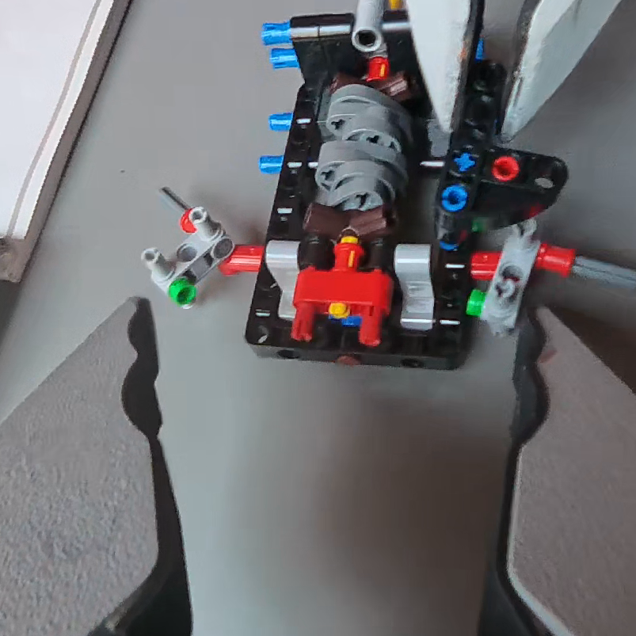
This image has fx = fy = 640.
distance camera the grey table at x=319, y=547 About 151 millimeters.
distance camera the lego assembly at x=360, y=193 About 154 millimeters.
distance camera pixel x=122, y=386 About 102 millimeters.
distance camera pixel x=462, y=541 About 144 millimeters.
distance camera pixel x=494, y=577 About 70 millimeters.
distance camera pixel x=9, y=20 About 250 millimeters.
